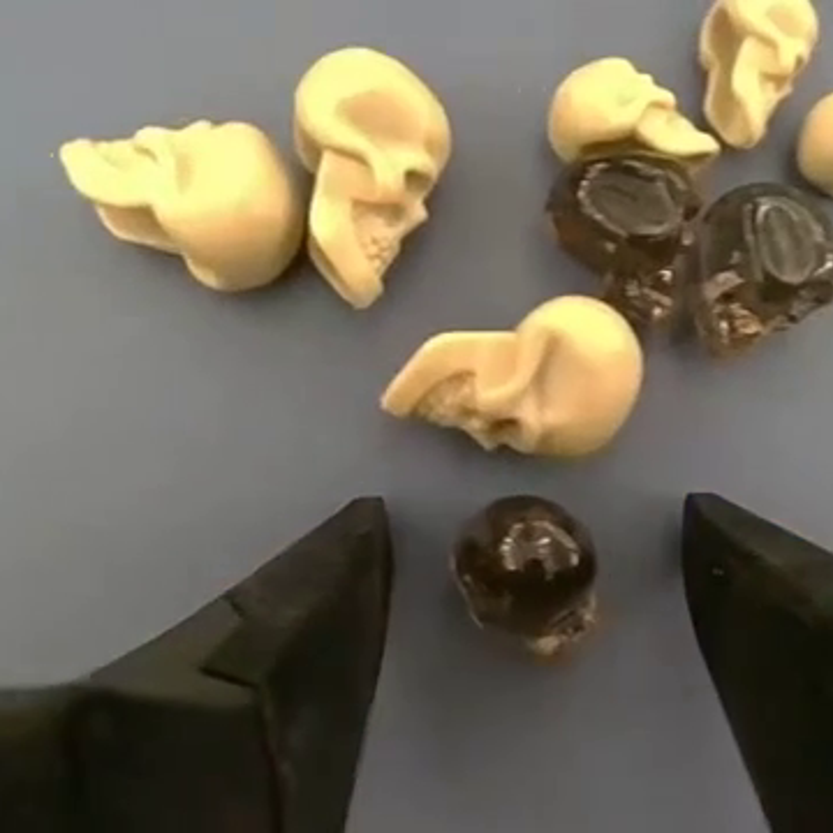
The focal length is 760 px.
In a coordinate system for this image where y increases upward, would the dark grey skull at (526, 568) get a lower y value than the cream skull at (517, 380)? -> yes
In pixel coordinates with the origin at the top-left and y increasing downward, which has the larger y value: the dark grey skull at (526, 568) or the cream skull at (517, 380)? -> the dark grey skull
